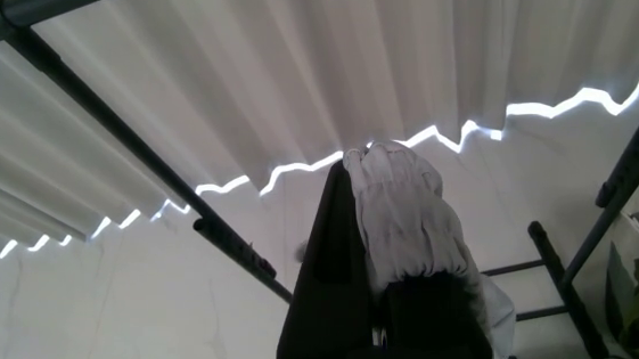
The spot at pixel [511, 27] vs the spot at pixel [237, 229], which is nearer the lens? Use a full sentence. Of the spot at pixel [511, 27] and the spot at pixel [237, 229], the camera is closer to the spot at pixel [511, 27].
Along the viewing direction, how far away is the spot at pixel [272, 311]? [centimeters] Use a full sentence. The camera sees the spot at pixel [272, 311] at a depth of 127.6cm.
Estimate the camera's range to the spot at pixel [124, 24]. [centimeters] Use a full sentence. Seen from the camera, the spot at pixel [124, 24] lies at a depth of 98.9cm.
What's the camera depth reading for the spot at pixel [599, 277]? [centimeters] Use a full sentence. The range from the camera to the spot at pixel [599, 277] is 103.0cm.
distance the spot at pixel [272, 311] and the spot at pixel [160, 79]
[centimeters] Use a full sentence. A straight line from the spot at pixel [272, 311] to the spot at pixel [160, 79] would be 84.8cm long.
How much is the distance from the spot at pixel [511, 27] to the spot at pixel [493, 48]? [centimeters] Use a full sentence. The distance separating the spot at pixel [511, 27] and the spot at pixel [493, 48] is roughly 7.9cm.
